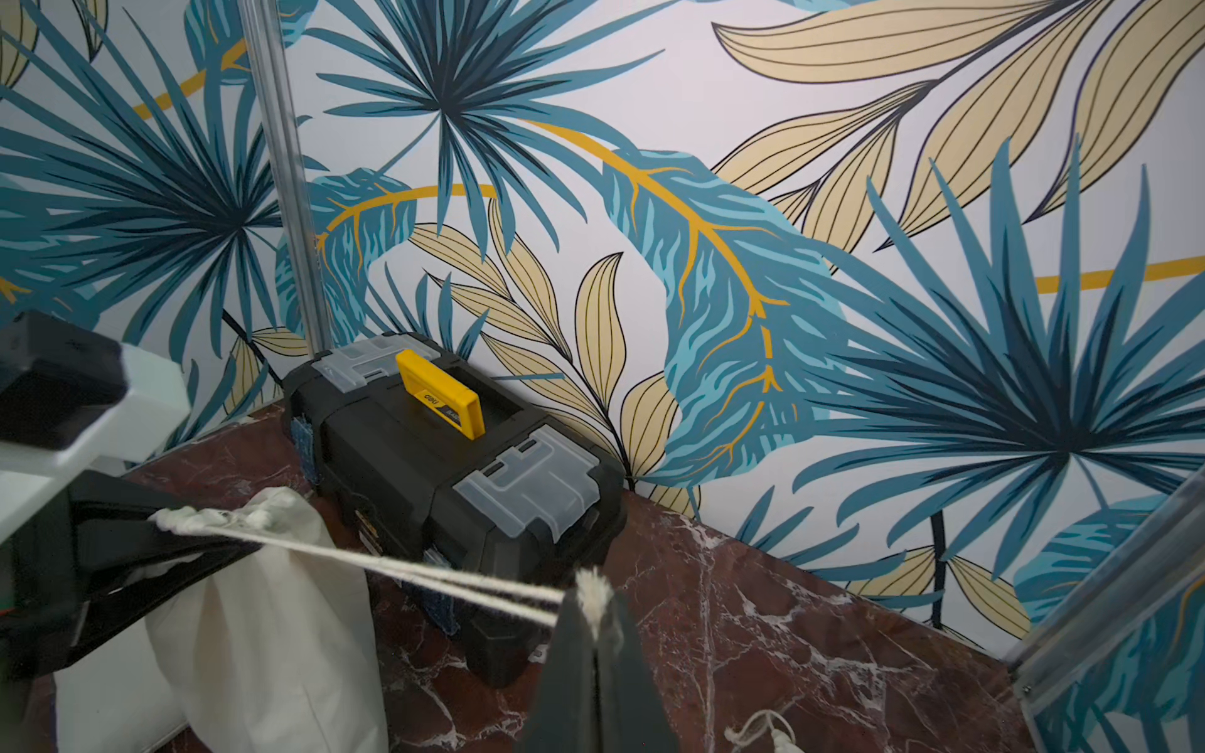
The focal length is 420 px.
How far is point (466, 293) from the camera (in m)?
0.679
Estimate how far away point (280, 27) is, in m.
0.622
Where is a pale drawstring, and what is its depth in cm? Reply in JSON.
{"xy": [763, 715], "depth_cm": 44.6}
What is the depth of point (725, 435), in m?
0.598
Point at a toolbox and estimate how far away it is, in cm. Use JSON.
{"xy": [504, 503], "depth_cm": 38.8}
